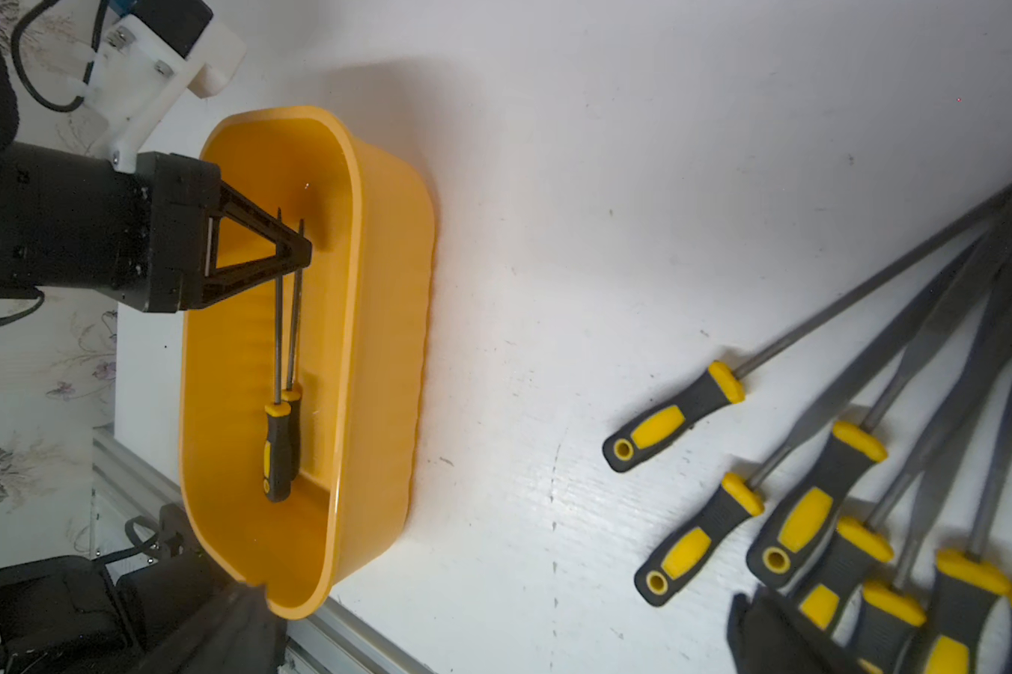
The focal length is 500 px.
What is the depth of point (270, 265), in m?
0.30
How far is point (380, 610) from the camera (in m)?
0.32
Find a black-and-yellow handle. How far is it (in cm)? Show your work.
Location: (718, 390)
Opposite edges: (607, 462), (734, 376)
Apparent span = √((734 − 607)² + (462 − 376)²) = 153 px
Actual span ≈ 6.0 cm
Depth = focal length × actual span ÷ apparent span = 500 × 6.0 ÷ 153 = 19.6 cm
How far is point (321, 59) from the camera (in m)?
0.34
